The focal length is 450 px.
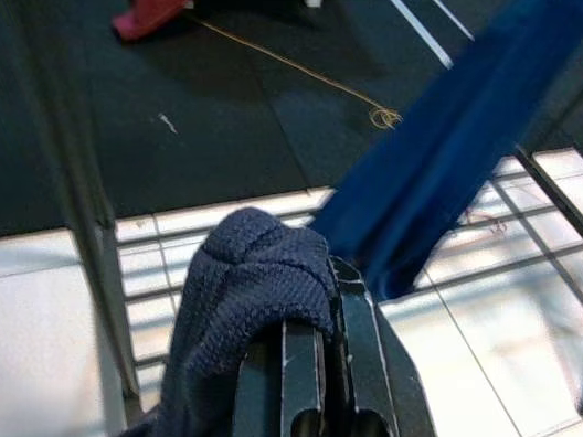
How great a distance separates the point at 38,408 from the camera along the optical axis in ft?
2.28

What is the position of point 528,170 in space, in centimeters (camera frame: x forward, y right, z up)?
(110.1, 57.6, 11.7)

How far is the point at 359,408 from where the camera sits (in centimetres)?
6.4

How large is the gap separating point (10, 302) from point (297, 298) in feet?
2.86

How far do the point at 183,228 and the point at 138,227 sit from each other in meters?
0.09

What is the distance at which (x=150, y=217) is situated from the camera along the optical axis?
3.087 ft

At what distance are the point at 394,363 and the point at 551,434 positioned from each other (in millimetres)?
994

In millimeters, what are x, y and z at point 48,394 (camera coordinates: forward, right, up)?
(708, -388, -281)

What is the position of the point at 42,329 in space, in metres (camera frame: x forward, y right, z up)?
(0.764, -0.428, -0.191)

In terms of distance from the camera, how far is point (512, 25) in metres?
0.36

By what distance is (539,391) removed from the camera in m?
0.90

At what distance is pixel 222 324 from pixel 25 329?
830mm

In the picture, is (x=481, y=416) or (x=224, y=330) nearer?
(x=224, y=330)

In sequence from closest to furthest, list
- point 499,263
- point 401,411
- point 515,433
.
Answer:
point 401,411 < point 515,433 < point 499,263

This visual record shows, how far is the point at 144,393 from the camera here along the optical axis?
74.0 cm

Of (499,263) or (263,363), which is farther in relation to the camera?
(499,263)

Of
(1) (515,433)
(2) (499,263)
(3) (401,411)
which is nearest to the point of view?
(3) (401,411)

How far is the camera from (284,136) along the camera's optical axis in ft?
3.81

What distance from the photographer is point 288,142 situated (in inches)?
45.23

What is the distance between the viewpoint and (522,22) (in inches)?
13.72

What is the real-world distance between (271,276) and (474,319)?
97.9 cm

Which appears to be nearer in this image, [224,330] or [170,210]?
[224,330]

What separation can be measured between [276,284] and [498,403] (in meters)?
0.95
